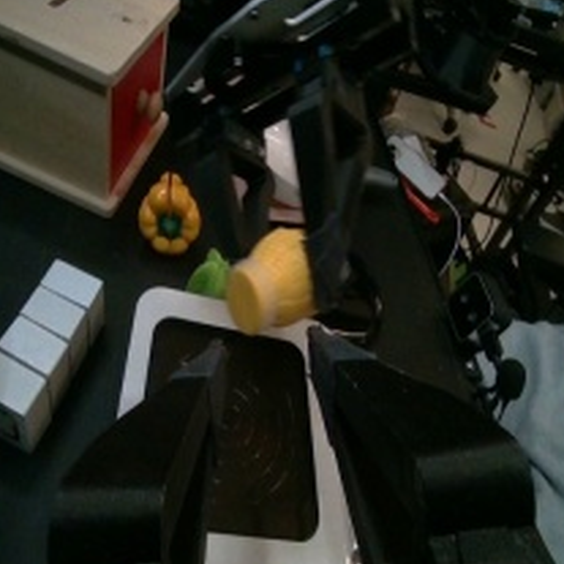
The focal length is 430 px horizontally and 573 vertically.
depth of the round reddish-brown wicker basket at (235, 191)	not visible
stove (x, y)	(252, 440)
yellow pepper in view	yes
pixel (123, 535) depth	2.6 inches
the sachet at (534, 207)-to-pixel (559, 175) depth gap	sachet not found
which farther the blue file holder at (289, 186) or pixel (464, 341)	can't see any blue file holder
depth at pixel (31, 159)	15.1 inches
